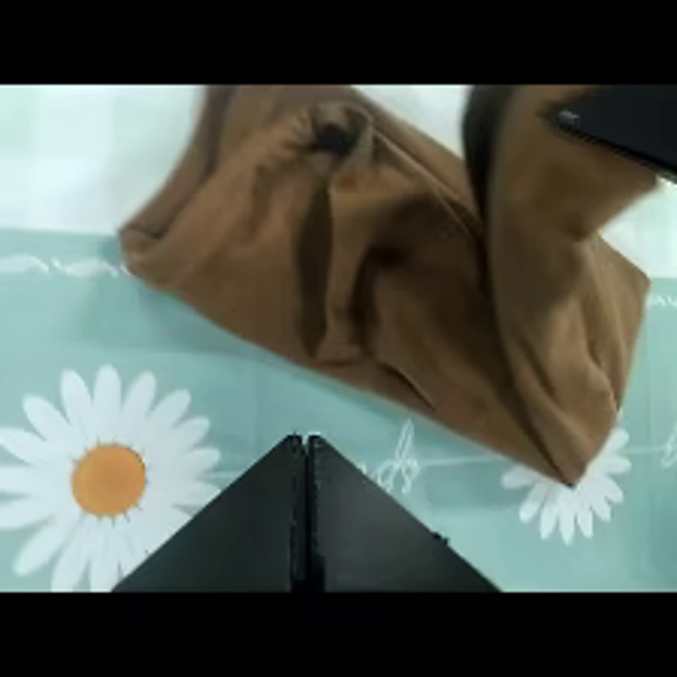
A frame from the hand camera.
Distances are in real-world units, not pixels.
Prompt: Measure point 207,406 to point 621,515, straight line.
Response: Approx. 31.8 cm.

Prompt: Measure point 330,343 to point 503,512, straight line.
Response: Approx. 16.7 cm.

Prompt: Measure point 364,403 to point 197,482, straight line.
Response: Approx. 11.2 cm.

